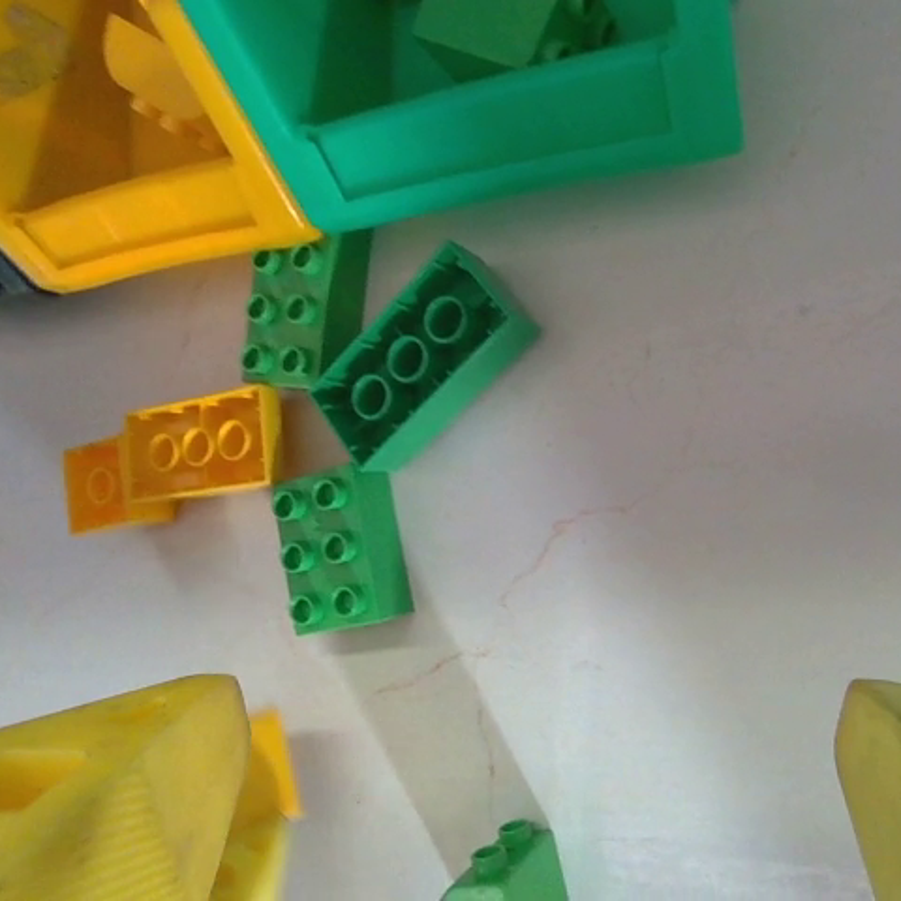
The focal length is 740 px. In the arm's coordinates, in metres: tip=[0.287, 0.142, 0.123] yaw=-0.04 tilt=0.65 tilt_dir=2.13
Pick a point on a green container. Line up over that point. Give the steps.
Green container: at (502, 132)
Going straight down, the gripper lands at: (706, 601)
Error right in the image ≈ -0.041 m
Error up in the image ≈ 0.116 m
Image right, in the arm's axes = (cos(yaw), sin(yaw)) = (cos(-0.04), sin(-0.04)) = (0.999, -0.040)
Image up, in the arm's axes = (-sin(yaw), cos(yaw)) = (0.040, 0.999)
Move = error right × image right + error up × image up = -0.041 × (0.999, -0.040) + 0.116 × (0.040, 0.999) = (-0.036, 0.118) m
Goal = tip + move = (0.287, 0.142) + (-0.036, 0.118) = (0.251, 0.260) m
Distance to move = √((-0.036)² + 0.118²) = 0.123 m
Lined up before the move (within 0.02 m)? 0.123 ≥ 0.02, so no
